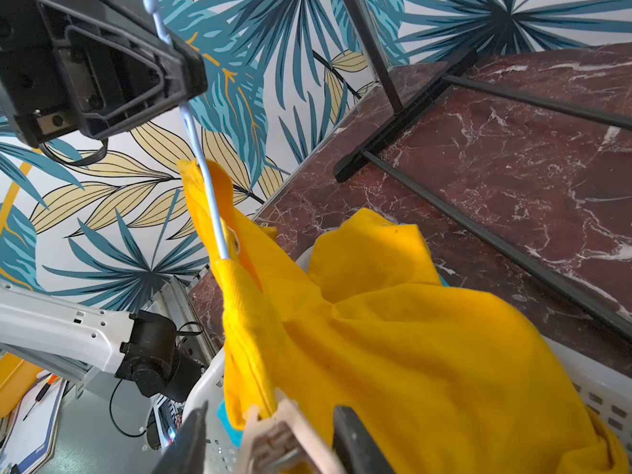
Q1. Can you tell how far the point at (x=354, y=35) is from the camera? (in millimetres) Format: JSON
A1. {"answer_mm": 825}

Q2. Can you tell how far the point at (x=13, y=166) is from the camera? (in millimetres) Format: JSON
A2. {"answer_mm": 503}

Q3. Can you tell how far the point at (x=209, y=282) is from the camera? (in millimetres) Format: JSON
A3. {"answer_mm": 665}

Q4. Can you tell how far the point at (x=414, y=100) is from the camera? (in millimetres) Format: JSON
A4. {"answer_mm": 623}

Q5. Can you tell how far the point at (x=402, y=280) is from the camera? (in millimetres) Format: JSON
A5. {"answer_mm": 289}

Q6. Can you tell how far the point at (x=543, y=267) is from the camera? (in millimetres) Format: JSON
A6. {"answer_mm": 381}

